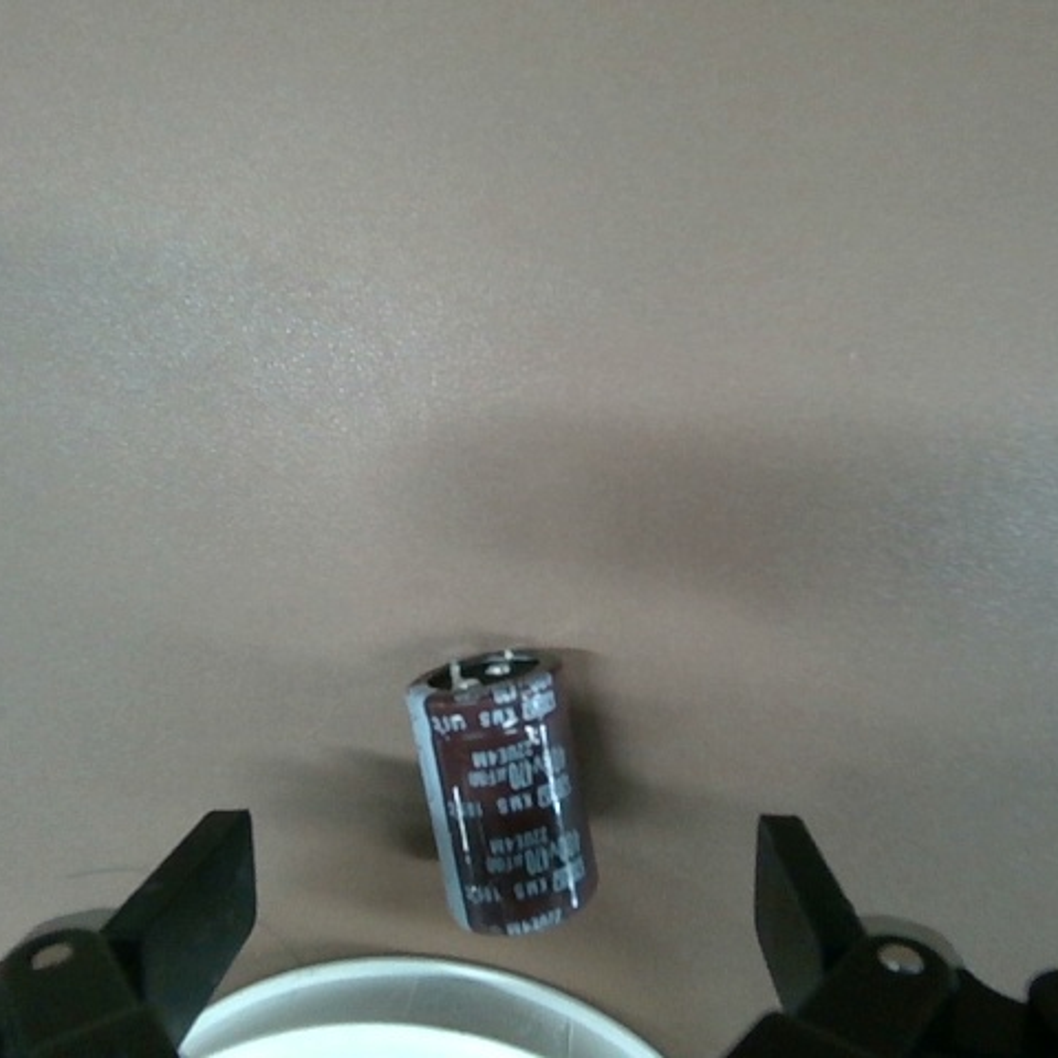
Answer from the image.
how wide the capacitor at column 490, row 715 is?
The real-world width of the capacitor at column 490, row 715 is close to 2.7 centimetres.
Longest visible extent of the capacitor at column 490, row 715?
At full length, the capacitor at column 490, row 715 measures close to 5.2 centimetres.
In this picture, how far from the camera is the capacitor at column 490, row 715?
The estimated depth of the capacitor at column 490, row 715 from the camera is 15.0 centimetres.
